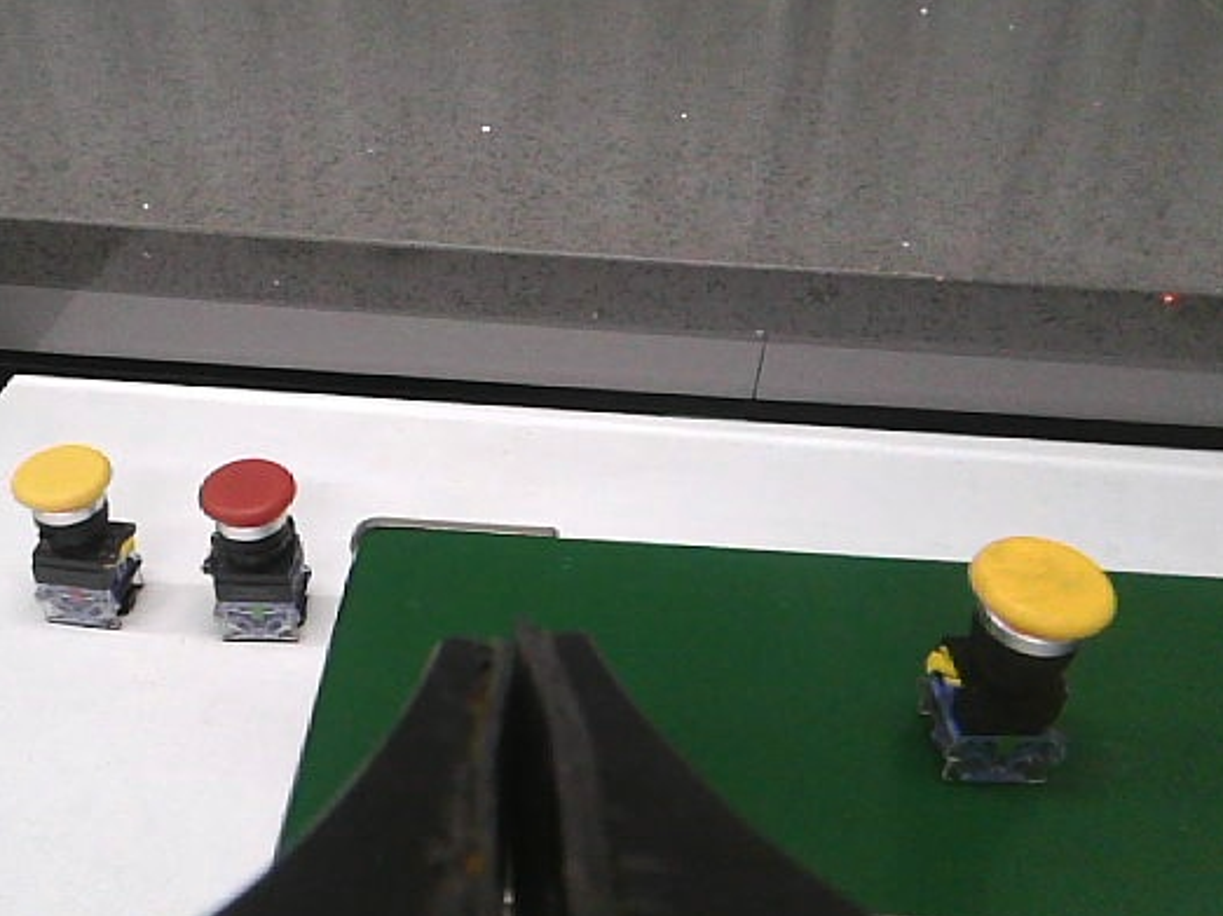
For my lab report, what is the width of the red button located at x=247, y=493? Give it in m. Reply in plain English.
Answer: Roughly 0.037 metres.
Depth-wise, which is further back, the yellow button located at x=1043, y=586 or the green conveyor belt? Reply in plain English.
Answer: The farther one is the green conveyor belt.
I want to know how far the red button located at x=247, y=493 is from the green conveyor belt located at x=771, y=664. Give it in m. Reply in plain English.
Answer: It comes to 0.212 metres.
